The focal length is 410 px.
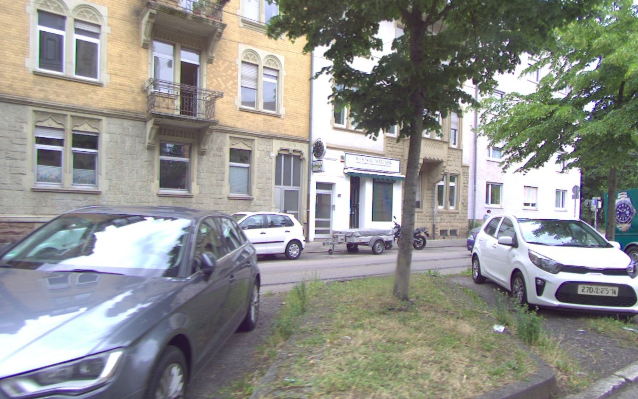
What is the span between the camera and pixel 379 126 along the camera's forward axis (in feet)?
18.2

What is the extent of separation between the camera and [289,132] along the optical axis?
17628 millimetres

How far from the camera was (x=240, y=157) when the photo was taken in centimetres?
1779

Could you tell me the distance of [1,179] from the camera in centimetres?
1142

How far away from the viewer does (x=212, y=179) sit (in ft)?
50.8

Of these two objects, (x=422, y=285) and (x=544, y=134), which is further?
(x=544, y=134)

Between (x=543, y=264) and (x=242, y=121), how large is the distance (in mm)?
12591

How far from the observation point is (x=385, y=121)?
18.2 feet

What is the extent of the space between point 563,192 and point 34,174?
35183 millimetres

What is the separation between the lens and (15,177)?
1168 cm

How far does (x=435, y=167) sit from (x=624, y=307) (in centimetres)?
1709

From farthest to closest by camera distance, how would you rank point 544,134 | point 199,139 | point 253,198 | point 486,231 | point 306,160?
point 306,160, point 253,198, point 199,139, point 544,134, point 486,231

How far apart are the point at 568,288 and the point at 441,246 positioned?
12280 millimetres

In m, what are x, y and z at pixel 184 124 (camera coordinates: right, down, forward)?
(-4.96, -2.64, 14.76)

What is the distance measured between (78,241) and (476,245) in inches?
297

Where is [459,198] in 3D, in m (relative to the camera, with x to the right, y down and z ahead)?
(8.44, -0.03, 25.01)

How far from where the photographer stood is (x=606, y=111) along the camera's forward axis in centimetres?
812

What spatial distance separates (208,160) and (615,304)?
12972mm

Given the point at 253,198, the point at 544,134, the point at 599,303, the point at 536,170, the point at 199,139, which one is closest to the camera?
the point at 599,303

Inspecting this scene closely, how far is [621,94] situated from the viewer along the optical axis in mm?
7895

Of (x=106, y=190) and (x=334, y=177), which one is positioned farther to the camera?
(x=334, y=177)

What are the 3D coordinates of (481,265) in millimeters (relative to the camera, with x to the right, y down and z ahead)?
(3229, 1270, 8267)

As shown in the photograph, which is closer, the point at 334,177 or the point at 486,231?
the point at 486,231
